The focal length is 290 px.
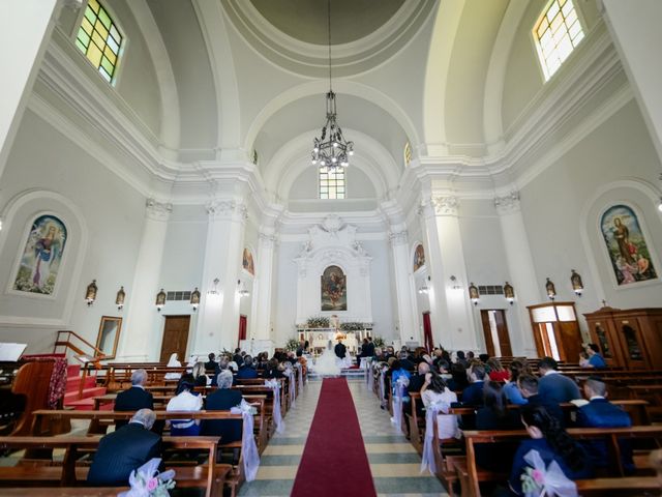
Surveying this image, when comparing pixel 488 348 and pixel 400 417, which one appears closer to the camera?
pixel 400 417

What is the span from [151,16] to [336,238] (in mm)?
11620

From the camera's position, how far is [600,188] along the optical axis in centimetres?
711

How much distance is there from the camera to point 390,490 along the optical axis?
115 inches

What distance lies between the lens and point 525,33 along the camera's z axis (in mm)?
9359

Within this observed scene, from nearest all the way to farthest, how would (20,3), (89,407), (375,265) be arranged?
1. (20,3)
2. (89,407)
3. (375,265)

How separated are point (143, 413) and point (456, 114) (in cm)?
1244

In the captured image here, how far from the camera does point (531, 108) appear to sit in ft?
29.9

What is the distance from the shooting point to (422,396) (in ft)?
11.6

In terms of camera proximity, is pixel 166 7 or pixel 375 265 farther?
pixel 375 265

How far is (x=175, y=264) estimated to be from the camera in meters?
10.4

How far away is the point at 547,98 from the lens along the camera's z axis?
8.32 m

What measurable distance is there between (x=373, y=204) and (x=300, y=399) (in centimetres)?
1207

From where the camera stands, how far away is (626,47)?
313 cm

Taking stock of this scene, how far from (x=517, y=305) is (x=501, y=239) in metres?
2.32

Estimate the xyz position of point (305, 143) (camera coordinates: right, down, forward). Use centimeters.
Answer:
(-139, -577, 1609)

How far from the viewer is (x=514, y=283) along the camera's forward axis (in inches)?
389

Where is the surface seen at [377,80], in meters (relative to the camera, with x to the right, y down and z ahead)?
(1.88, -6.86, 11.95)

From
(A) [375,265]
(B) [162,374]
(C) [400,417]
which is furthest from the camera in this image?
(A) [375,265]

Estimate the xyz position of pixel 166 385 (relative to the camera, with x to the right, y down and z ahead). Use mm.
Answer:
(-3190, 2650, 5664)

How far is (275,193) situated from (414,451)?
546 inches

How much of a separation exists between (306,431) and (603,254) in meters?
7.96

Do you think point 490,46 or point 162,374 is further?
point 490,46
